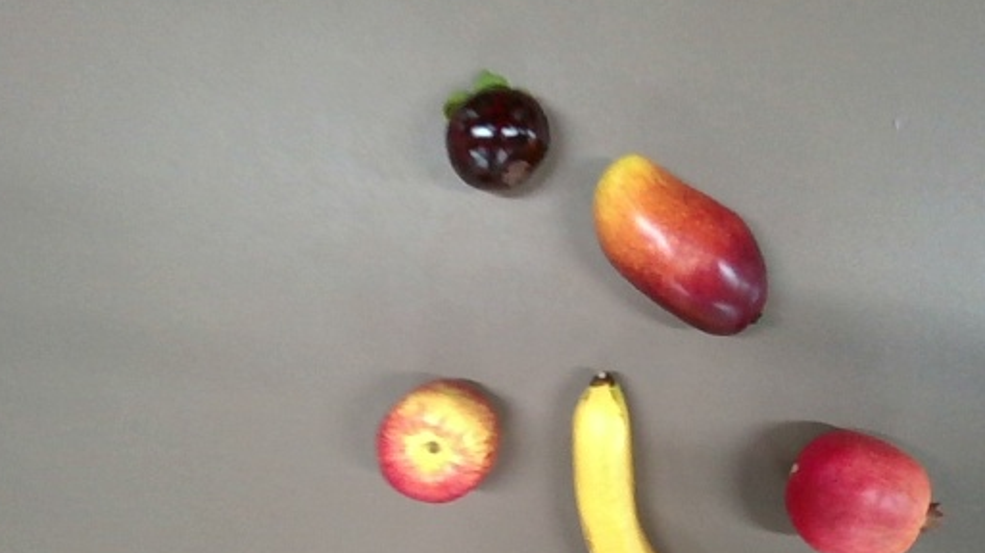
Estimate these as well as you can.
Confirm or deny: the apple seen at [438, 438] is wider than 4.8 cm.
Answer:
Yes.
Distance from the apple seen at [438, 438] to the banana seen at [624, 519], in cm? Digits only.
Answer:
12.6
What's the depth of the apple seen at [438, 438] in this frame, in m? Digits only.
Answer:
0.432
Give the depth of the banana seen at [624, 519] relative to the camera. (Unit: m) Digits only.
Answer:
0.460
